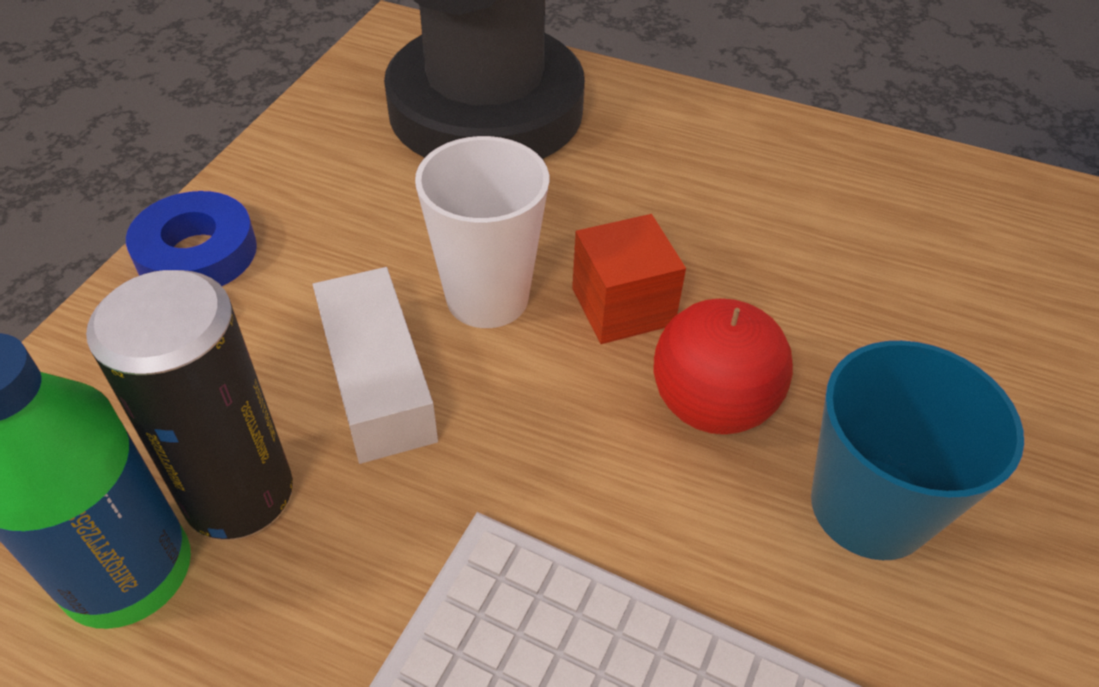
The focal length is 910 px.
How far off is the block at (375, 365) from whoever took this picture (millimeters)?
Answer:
458
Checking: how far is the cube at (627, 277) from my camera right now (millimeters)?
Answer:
486
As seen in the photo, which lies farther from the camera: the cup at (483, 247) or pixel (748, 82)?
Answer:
pixel (748, 82)
